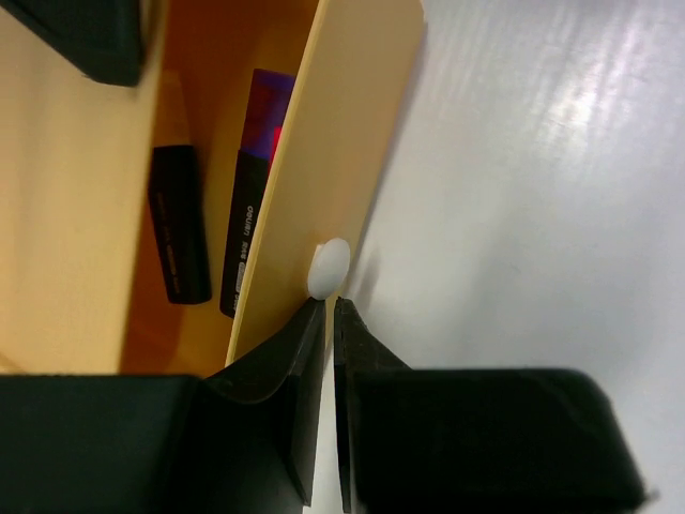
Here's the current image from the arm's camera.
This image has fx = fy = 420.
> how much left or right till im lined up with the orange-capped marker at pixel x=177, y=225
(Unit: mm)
Roughly 69 mm to the left for the orange-capped marker at pixel x=177, y=225.
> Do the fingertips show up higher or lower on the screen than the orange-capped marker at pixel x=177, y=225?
In the photo, the fingertips appear lower than the orange-capped marker at pixel x=177, y=225.
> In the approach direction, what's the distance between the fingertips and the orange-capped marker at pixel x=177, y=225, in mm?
Close to 50 mm.
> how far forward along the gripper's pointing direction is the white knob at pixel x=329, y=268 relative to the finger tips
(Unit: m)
Around 0.008 m forward.
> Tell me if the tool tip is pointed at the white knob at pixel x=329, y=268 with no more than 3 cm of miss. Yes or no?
Yes.
